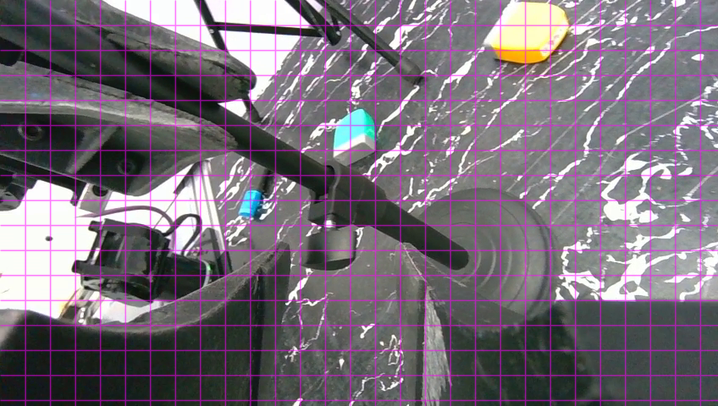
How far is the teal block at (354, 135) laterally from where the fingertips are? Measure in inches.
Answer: right 0.2 in
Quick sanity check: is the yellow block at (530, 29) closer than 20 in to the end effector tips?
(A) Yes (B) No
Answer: (A)
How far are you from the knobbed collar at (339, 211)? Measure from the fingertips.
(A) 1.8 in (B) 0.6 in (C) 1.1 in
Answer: (B)
